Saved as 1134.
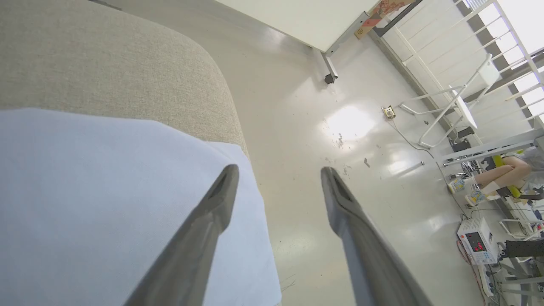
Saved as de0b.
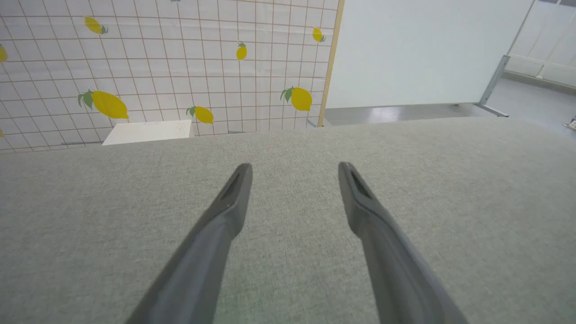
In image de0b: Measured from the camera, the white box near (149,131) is 25.4 inches away.
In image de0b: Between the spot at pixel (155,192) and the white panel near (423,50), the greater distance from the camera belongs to the white panel near (423,50).
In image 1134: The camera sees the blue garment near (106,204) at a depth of 5.1 inches.
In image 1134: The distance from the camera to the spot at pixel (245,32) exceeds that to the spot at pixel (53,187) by 37.7 inches.
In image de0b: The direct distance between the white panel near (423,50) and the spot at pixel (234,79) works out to 35.1 inches.
